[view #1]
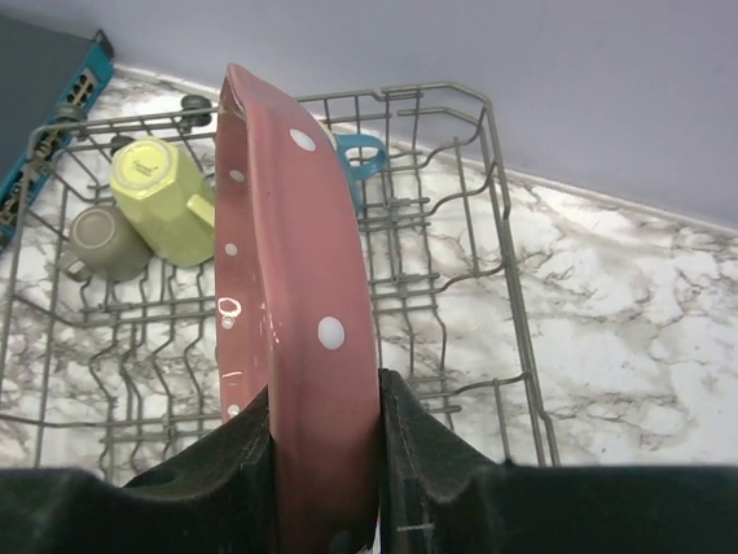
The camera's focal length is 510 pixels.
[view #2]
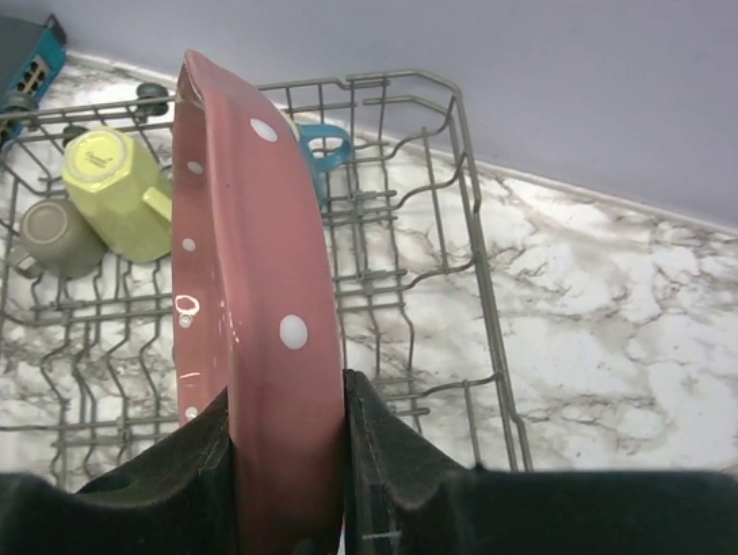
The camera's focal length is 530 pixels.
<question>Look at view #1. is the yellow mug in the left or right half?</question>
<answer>left</answer>
